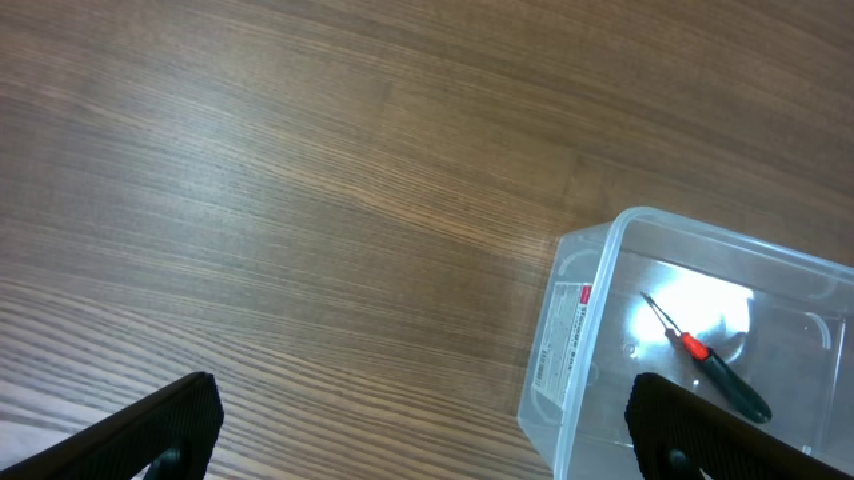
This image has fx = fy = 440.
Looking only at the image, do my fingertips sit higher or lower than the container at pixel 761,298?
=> Lower.
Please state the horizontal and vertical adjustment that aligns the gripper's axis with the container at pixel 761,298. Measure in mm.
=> 297mm right, 141mm down.
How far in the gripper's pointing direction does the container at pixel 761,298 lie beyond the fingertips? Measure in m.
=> 0.251m.
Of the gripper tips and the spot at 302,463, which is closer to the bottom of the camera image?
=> The spot at 302,463.
